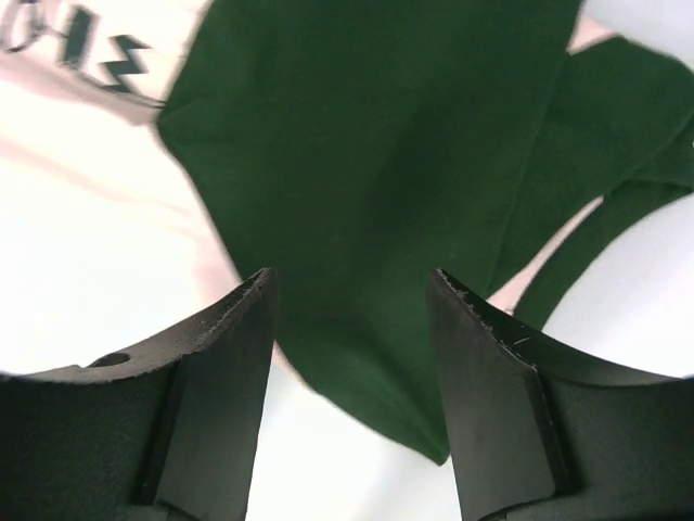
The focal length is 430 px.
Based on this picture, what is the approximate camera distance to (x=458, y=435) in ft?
0.357

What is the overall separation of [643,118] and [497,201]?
93 millimetres

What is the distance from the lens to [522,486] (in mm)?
71

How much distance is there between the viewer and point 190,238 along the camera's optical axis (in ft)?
0.906

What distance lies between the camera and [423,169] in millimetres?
250

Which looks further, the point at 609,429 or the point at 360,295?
the point at 360,295

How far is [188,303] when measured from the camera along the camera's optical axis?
0.277 meters

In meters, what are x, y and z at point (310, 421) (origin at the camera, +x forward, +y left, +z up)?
(0.295, 0.028, -0.108)

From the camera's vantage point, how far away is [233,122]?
0.246 metres

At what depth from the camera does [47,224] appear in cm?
27.7

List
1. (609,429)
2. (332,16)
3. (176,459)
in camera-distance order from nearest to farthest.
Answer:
1. (609,429)
2. (176,459)
3. (332,16)

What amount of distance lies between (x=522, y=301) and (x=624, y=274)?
76 mm

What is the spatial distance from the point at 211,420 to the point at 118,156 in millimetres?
240

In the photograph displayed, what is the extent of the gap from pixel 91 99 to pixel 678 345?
0.411 metres

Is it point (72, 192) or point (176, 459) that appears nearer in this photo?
point (176, 459)

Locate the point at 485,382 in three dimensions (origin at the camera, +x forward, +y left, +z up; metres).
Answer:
(0.089, -0.029, -0.024)

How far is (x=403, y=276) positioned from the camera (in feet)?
0.873

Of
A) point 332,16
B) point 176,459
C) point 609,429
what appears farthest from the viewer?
point 332,16

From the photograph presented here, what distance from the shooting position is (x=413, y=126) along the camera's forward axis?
0.245m

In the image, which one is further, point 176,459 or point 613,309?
point 613,309

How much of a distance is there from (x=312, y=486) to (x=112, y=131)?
27.3cm

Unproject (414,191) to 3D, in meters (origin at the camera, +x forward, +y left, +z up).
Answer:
(0.253, -0.039, 0.046)

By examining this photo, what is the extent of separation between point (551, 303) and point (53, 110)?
336 mm
